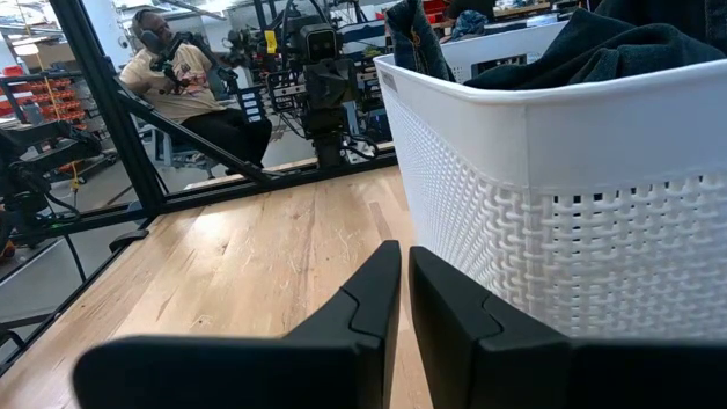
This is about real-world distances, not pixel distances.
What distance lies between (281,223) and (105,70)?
400 mm

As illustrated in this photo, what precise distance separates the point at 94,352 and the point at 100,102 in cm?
76.6

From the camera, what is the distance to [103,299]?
483mm

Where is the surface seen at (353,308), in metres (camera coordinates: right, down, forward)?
(-0.002, 0.019, 0.067)

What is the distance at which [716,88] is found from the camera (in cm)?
7.9

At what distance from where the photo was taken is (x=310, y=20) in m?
0.59

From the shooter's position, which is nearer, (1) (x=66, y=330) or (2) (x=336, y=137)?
(1) (x=66, y=330)

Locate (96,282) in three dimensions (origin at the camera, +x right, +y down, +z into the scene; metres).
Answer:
(-0.380, 0.111, 0.530)

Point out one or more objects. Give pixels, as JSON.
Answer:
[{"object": "person", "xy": [171, 102]}]

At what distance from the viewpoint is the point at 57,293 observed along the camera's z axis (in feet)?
1.78

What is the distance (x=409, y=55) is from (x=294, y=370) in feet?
0.82

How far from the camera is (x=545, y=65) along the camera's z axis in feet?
0.75

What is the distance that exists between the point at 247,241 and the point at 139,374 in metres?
0.55

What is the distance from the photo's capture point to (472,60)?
0.41 m

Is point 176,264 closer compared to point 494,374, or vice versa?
point 494,374

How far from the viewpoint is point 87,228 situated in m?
0.74

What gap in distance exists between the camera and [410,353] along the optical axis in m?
0.30

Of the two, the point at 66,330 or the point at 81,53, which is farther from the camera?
the point at 81,53
